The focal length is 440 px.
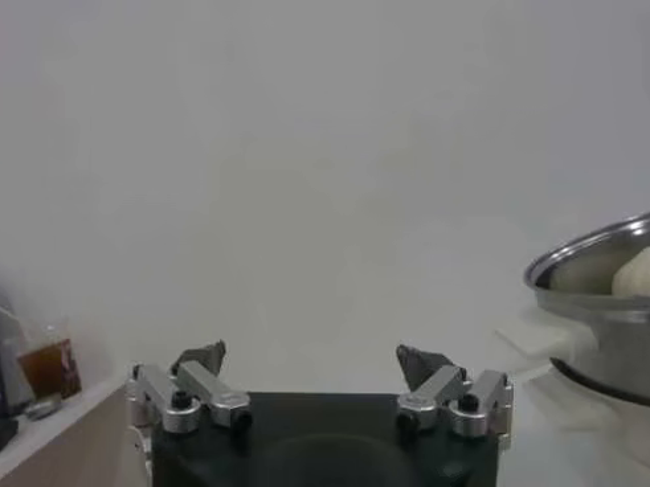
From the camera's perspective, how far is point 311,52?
0.682 meters

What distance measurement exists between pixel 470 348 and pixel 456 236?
0.597ft

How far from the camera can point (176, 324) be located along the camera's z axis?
73.3cm

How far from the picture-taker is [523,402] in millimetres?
618

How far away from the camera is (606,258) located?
18.65 inches

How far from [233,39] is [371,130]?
0.263 meters

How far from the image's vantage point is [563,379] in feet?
1.197

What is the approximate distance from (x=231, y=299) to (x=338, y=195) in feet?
0.817

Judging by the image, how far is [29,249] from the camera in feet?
2.402

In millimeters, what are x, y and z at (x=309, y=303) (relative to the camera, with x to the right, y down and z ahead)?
(-28, 99, 719)

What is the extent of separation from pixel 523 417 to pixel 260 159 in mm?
529

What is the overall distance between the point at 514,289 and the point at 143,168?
24.88 inches

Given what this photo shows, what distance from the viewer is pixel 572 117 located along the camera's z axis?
0.674 meters

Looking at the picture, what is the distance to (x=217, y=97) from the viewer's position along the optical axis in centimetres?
69.4

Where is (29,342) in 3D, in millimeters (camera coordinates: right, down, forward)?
(-470, 157, 657)

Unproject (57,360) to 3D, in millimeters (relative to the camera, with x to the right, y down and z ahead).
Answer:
(-424, 185, 658)

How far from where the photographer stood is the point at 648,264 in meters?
0.433

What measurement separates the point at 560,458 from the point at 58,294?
0.785 m
